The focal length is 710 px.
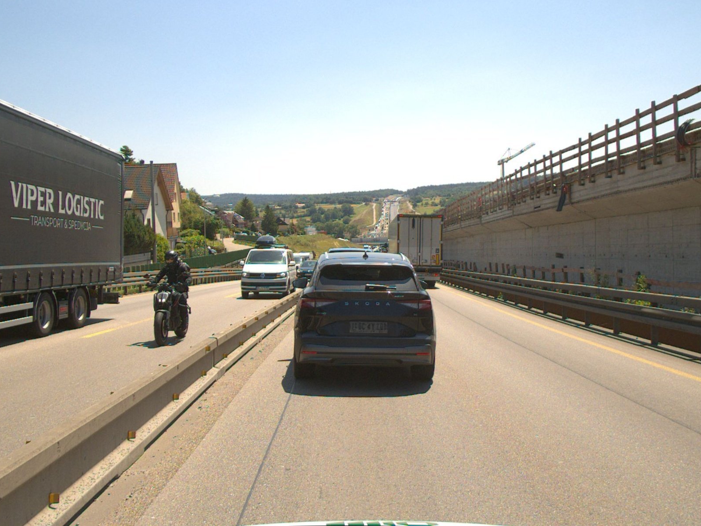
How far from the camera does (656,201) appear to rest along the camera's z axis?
22.1m

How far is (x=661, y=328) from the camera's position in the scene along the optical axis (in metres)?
15.3

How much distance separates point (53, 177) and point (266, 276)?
15.0 metres

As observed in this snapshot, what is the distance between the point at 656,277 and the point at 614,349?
7427mm

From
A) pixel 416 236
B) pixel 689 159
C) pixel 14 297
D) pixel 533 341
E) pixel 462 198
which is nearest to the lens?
pixel 14 297

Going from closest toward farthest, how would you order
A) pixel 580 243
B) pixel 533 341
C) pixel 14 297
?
pixel 14 297, pixel 533 341, pixel 580 243

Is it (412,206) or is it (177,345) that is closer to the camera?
(177,345)

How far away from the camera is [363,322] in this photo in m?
8.21

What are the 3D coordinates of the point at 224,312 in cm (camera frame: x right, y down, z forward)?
(-367, 137, 2052)

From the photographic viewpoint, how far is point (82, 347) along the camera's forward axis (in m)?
12.2

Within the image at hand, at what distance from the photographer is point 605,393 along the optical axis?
8.35 metres

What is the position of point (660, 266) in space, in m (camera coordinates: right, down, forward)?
(9.99, 0.10, 22.91)

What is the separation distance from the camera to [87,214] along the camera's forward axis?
51.1ft

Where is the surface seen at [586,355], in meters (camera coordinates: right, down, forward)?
(3.93, 1.46, 11.82)

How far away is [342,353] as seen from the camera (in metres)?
8.07

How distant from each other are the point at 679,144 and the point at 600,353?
9.11 m

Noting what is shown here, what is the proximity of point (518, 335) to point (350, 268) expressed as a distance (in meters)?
7.53

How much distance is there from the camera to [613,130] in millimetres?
23523

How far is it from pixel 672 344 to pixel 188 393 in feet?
33.8

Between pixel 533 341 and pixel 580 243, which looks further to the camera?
pixel 580 243

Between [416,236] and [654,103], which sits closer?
[654,103]

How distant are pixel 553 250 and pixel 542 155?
216 inches

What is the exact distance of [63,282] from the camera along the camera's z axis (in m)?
14.6
